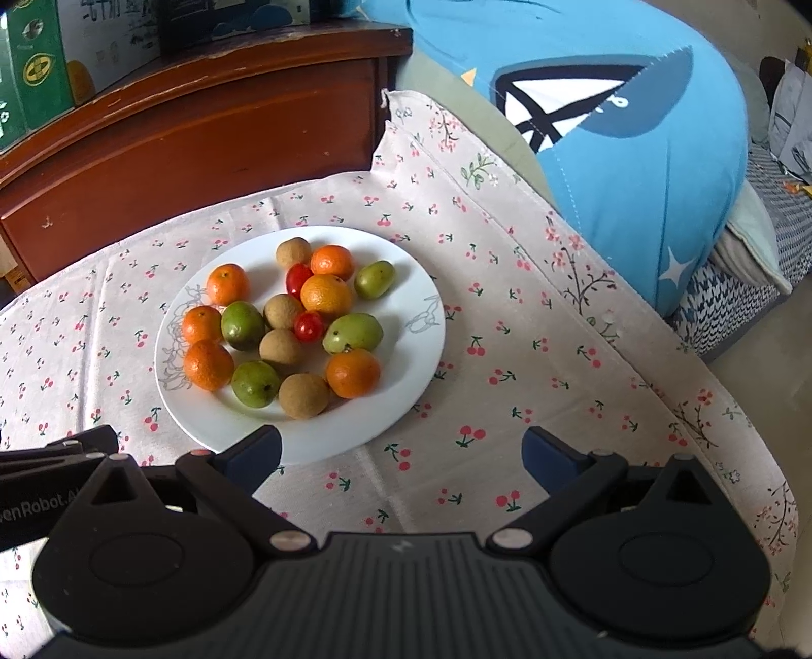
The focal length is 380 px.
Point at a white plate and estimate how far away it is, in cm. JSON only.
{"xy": [410, 312], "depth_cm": 25.8}
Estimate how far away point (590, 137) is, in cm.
15.7
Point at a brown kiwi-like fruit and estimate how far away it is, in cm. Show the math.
Pixel: (303, 392)
Opposite edges: (278, 396), (330, 396)
Size in the image = 330 - 278 = 52 px
True size ≈ 2.9 cm
Depth = focal length · true size / size in the image = 380 · 2.9 / 52 = 21.2 cm
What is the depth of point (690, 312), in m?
0.227
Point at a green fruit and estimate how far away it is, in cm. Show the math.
Pixel: (353, 330)
Opposite edges: (325, 335), (382, 330)
Size in the image = √((382 - 325)² + (335 - 330)²) = 57 px
True size ≈ 3.5 cm
Depth = focal length · true size / size in the image = 380 · 3.5 / 57 = 23.3 cm
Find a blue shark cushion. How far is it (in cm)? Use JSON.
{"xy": [630, 113], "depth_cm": 13.0}
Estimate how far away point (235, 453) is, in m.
0.098
